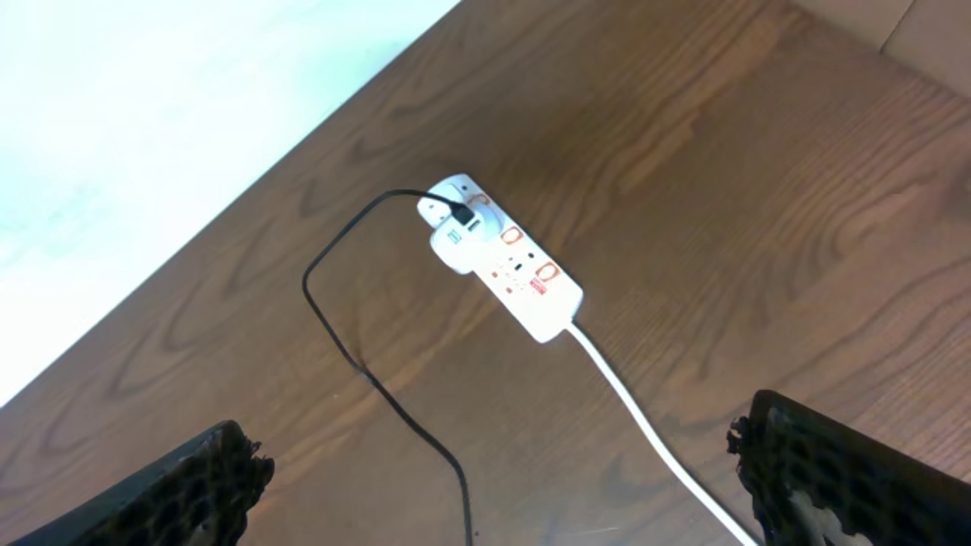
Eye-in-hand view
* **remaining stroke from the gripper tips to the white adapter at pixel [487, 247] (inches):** 15.1
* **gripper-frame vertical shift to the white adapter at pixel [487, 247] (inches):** down by 4.4
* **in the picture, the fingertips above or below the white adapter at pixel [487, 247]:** below
